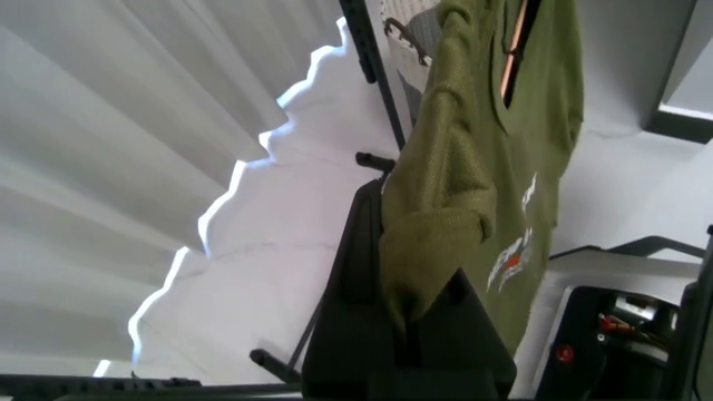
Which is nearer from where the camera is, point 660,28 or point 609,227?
point 609,227

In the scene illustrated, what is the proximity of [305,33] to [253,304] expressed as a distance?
1.06 meters

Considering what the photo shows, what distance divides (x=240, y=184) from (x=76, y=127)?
1.899 ft

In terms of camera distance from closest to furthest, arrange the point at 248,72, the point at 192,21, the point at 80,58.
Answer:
the point at 80,58
the point at 192,21
the point at 248,72

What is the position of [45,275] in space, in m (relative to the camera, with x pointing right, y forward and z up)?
(-0.824, 0.952, -0.196)

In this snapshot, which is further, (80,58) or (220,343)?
(220,343)

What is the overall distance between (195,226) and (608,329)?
1.24 m

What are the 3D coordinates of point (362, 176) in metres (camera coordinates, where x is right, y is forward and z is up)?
(0.027, 1.244, 0.087)

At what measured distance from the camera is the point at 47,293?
0.97 m

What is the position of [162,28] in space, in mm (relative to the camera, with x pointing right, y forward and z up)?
(-524, 974, 472)

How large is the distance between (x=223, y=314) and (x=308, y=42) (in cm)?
109.3

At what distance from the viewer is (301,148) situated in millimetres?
1391

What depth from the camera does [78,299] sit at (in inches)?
41.56

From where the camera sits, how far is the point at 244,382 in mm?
1061

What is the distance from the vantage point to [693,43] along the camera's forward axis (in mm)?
898

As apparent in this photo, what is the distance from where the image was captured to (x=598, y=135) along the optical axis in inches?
42.17

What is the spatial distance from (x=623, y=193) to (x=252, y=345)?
115.0 cm

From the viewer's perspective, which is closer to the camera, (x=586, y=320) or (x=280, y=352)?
(x=586, y=320)

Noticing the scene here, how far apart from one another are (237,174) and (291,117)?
315 mm

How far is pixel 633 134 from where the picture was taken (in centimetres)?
104.1

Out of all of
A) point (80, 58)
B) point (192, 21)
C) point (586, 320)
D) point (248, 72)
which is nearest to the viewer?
point (586, 320)

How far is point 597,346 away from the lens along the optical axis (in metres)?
0.65

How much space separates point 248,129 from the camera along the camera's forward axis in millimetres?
1320
